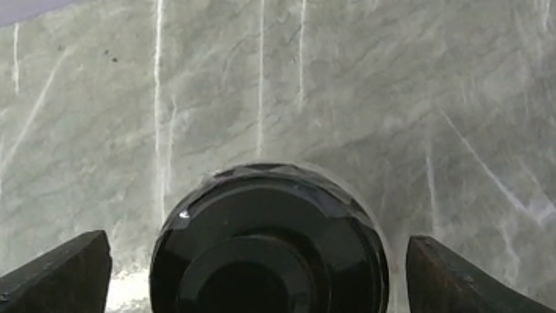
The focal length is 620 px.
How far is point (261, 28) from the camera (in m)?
0.258
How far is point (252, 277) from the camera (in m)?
0.111
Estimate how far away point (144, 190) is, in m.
0.260
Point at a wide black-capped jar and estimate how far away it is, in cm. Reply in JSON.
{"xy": [269, 273], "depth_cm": 11.1}
